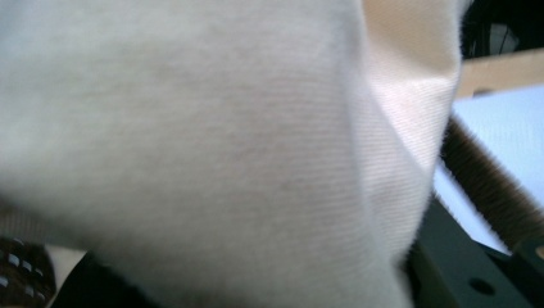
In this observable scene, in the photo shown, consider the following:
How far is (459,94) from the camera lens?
361mm

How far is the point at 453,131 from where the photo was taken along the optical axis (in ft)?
0.545

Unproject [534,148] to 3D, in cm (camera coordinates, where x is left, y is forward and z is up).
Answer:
(-29.0, 30.6, 0.7)

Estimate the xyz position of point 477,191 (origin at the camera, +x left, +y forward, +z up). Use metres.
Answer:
(-0.115, 0.155, -0.021)

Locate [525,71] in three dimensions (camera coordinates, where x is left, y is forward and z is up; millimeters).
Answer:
(-368, 402, 121)

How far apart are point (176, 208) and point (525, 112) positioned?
17.42 inches

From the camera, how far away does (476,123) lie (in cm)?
32.2

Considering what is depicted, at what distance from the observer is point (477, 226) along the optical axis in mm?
247

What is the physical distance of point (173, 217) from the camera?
0.047 m

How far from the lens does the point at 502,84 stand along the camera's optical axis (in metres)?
0.380

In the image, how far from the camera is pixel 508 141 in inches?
12.15

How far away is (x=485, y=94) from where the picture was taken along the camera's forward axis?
14.11 inches

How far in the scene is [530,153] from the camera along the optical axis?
0.988 feet

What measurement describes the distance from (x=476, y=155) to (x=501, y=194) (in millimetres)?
23
